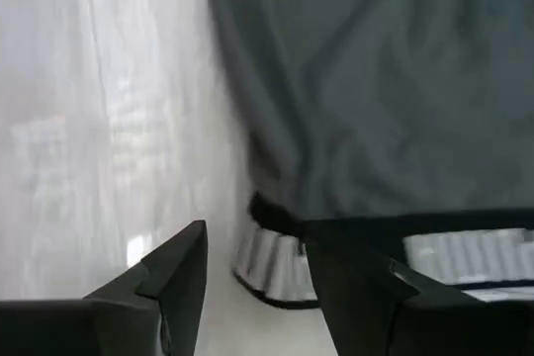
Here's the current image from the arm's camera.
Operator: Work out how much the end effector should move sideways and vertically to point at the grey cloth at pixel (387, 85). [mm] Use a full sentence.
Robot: Depth aside, aligning with the grey cloth at pixel (387, 85) needs a move of 90 mm to the right and 44 mm up.
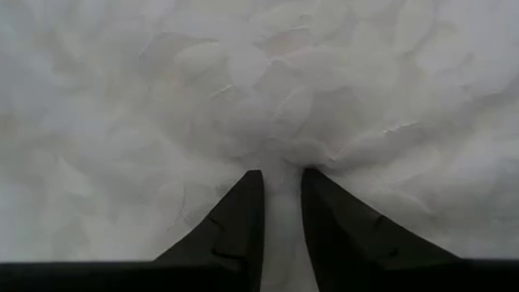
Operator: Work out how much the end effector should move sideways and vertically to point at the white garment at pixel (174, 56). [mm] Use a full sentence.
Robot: Depth aside, aligning with the white garment needs a move of 34 mm to the left and 37 mm up.
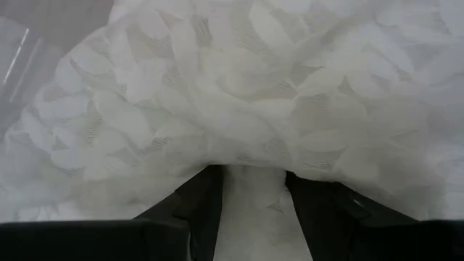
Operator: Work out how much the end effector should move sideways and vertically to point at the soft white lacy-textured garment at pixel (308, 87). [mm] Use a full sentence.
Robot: Depth aside, aligning with the soft white lacy-textured garment needs a move of 17 mm to the right and 42 mm up.
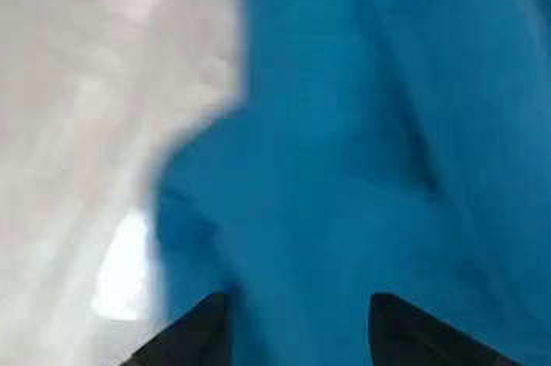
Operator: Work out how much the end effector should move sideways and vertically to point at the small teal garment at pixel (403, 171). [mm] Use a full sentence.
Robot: Depth aside, aligning with the small teal garment needs a move of 41 mm to the right and 15 mm up.
